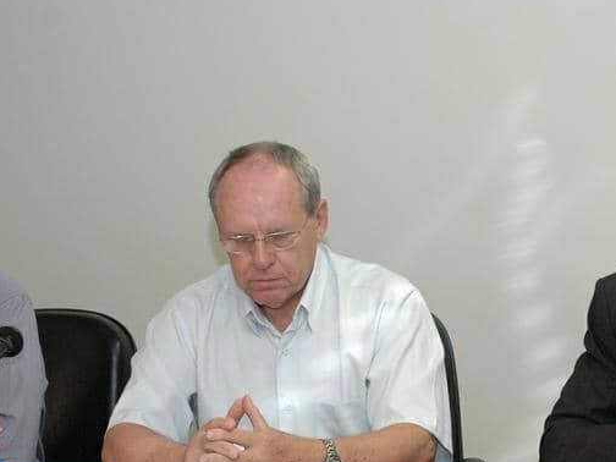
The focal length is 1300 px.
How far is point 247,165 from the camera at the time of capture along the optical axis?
2.92 meters

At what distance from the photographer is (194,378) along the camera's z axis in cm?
307

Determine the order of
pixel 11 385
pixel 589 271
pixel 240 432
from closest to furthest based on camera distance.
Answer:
1. pixel 240 432
2. pixel 11 385
3. pixel 589 271

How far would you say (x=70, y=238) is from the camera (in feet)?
13.3

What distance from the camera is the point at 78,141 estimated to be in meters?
4.03

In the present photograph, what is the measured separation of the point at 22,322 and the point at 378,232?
1.13m

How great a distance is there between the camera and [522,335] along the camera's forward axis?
374 centimetres

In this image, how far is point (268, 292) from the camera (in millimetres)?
2903

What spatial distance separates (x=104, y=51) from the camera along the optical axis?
13.1 feet

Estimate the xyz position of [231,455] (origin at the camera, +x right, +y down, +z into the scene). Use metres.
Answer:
(-0.15, 0.43, 2.48)

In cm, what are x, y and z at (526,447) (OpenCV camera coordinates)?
(64, 64, 378)

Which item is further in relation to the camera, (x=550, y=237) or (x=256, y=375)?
(x=550, y=237)

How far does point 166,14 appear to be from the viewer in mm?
3950

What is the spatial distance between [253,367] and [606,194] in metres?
1.22

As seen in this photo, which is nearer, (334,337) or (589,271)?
(334,337)

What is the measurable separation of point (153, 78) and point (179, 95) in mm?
96

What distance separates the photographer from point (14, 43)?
4.08 meters

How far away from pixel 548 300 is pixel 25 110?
169cm

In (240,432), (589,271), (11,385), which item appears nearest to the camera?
(240,432)

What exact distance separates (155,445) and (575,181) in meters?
1.53

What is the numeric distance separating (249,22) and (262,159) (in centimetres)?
107

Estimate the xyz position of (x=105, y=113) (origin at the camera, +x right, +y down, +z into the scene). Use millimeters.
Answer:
(-609, -355, 4008)

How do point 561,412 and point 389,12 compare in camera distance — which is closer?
point 561,412
